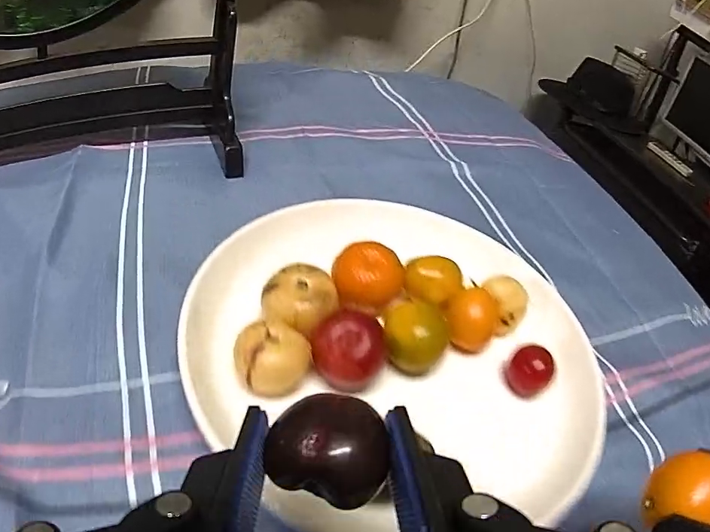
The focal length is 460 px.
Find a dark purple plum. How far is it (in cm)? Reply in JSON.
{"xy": [324, 459], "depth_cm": 10.5}
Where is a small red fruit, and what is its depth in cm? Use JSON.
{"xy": [528, 370], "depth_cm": 25.6}
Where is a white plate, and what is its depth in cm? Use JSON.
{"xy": [474, 447], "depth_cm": 24.2}
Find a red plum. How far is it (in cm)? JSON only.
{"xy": [348, 349], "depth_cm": 23.2}
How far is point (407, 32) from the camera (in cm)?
101.1
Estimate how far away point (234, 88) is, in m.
0.51
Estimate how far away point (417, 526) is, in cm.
7.8
